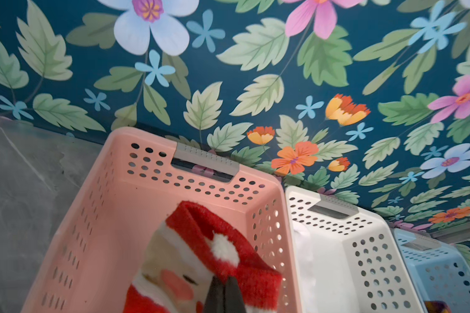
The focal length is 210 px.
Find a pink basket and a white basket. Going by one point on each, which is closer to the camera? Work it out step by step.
Pink basket: pixel (134, 188), depth ≈ 26.9 cm
White basket: pixel (364, 283), depth ≈ 34.4 cm
Depths: 26.9 < 34.4
Closer to the camera: pink basket
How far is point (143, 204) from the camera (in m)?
0.265
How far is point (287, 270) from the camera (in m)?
0.224
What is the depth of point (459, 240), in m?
0.581
